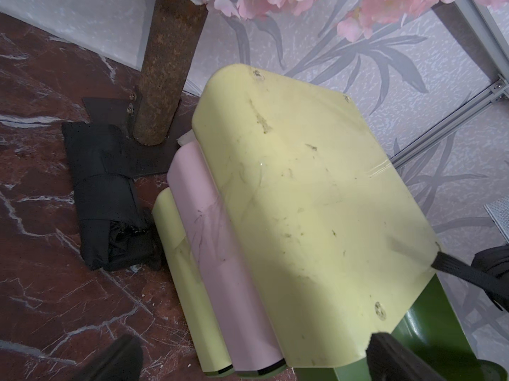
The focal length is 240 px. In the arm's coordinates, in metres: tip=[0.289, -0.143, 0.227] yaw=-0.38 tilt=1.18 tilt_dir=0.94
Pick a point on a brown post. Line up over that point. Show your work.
Brown post: at (178, 19)
Going straight down, the gripper lands at: (144, 378)
Error right in the image: about -0.076 m, ignoring height (the point only appears right of the landing spot because of the viewpoint)
Error up in the image: about 0.273 m
Image right, in the arm's axes = (cos(yaw), sin(yaw)) = (cos(-0.38), sin(-0.38)) = (0.929, -0.371)
Image up, in the arm's axes = (-sin(yaw), cos(yaw)) = (0.371, 0.929)
Move = error right * image right + error up * image up = -0.076 * (0.929, -0.371) + 0.273 * (0.371, 0.929) = (0.031, 0.282) m
Target = tip + move = (0.289, -0.143) + (0.031, 0.282) = (0.320, 0.139) m
Length of the move = sqrt(0.031^2 + 0.282^2) = 0.284 m
Lined up already (within 0.02 m)? 0.284 >= 0.02, so no
